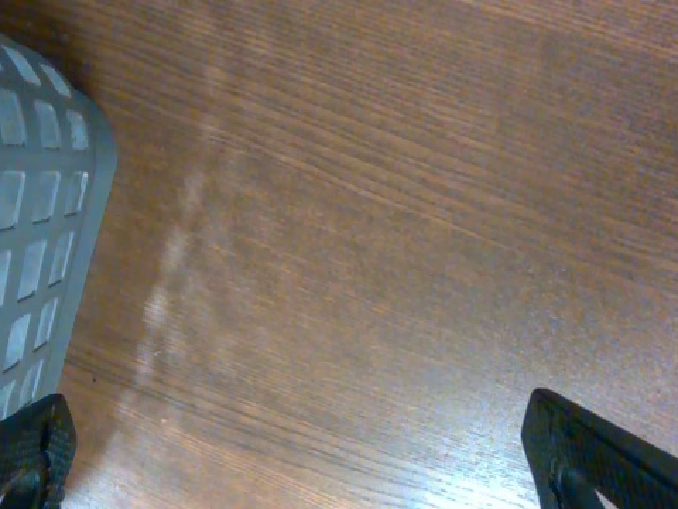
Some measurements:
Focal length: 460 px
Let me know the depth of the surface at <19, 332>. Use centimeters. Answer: 19.9 centimeters
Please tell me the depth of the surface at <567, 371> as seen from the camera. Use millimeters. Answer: 255 millimeters
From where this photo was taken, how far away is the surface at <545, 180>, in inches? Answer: 9.5 inches
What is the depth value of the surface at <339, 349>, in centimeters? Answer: 26.5 centimeters
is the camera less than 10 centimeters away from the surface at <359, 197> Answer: nope
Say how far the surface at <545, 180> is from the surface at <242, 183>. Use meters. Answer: 0.159 meters
